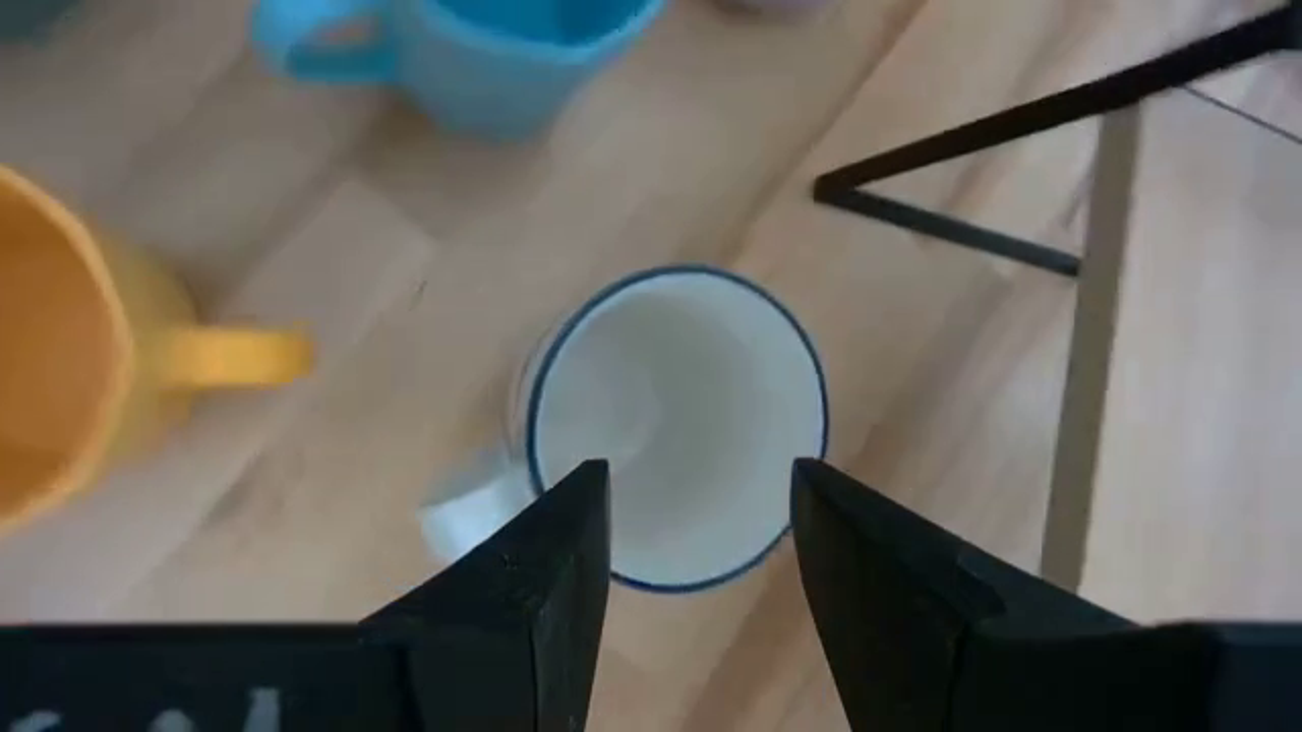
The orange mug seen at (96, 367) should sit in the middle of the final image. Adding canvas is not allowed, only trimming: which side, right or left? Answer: right
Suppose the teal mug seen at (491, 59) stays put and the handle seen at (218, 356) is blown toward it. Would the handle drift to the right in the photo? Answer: yes
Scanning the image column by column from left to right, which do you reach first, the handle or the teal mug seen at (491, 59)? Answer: the handle
